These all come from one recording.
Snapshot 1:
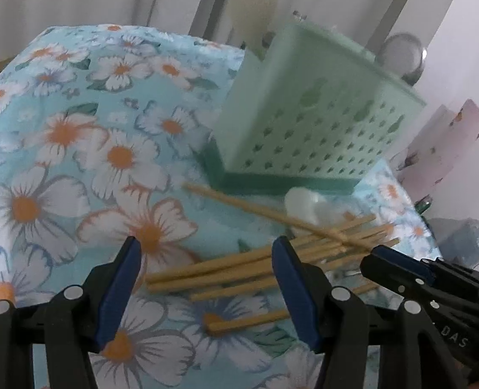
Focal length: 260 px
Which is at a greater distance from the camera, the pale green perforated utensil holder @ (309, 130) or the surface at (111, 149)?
the pale green perforated utensil holder @ (309, 130)

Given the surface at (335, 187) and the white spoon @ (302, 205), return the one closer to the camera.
the white spoon @ (302, 205)

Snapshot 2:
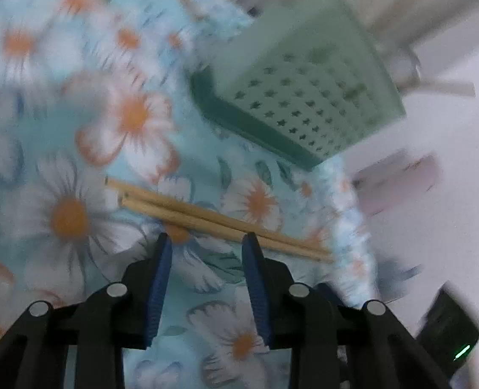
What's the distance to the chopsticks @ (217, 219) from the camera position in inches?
about 6.1 inches

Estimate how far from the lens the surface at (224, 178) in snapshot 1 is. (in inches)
about 7.9 inches

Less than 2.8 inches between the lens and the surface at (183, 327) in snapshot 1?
no

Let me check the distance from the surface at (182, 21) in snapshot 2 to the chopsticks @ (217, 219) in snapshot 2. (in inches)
about 7.6 inches

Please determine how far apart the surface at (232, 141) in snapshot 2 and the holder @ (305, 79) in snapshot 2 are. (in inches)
about 3.1 inches

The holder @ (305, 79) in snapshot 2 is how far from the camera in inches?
about 7.2 inches

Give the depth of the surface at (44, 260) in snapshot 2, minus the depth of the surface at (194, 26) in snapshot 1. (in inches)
-33.7 inches

